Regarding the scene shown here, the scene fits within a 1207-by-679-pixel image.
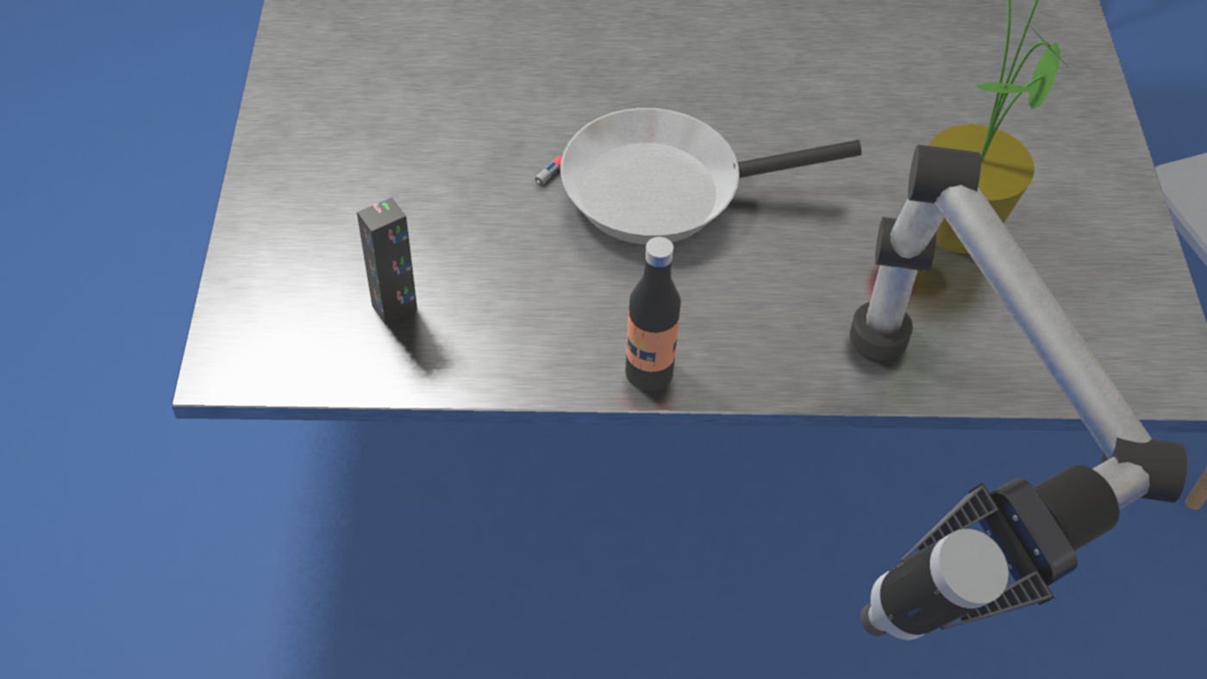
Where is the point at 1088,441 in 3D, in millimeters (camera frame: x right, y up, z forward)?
(895, -189, 2650)

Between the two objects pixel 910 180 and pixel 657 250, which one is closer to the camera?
pixel 910 180

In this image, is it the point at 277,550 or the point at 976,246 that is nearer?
the point at 976,246

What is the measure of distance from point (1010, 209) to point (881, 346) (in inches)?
10.37

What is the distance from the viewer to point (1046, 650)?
2.388 metres

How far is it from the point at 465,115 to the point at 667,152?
295 millimetres

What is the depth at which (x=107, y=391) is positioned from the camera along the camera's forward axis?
2.664 m

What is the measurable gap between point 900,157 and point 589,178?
441 millimetres

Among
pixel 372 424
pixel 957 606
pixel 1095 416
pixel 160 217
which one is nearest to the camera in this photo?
pixel 957 606

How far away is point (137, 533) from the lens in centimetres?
248.1

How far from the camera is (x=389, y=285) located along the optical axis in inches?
69.27

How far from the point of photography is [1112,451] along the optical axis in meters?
1.340

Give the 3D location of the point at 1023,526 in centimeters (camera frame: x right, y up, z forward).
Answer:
(36.5, -16.2, 124.9)

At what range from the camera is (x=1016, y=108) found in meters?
2.088

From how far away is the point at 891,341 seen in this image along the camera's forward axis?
177.0cm

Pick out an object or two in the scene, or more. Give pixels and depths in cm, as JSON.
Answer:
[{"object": "battery", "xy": [548, 171], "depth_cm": 196.6}]

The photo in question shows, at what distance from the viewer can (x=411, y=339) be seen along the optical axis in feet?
5.901

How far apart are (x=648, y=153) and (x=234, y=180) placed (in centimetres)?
57.1
